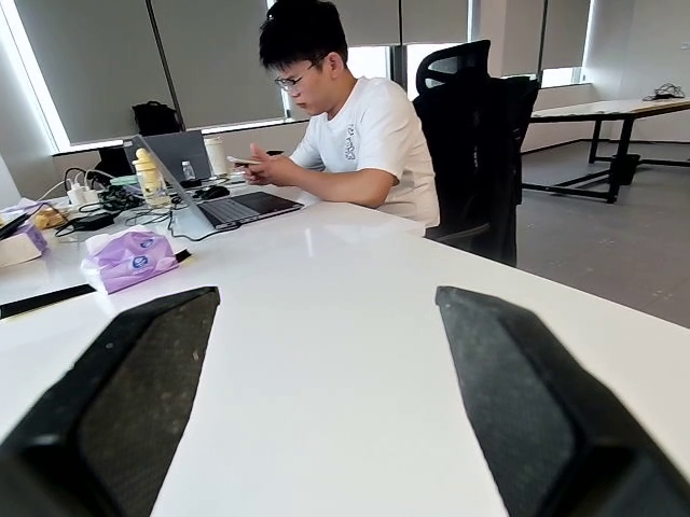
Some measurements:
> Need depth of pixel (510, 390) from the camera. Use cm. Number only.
6.5
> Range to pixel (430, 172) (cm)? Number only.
97.8
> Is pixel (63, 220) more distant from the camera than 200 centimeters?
Nope
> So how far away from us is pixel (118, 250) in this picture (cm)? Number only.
50.7
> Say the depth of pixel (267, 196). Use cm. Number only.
99.1
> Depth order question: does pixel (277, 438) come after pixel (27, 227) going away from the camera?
Nope
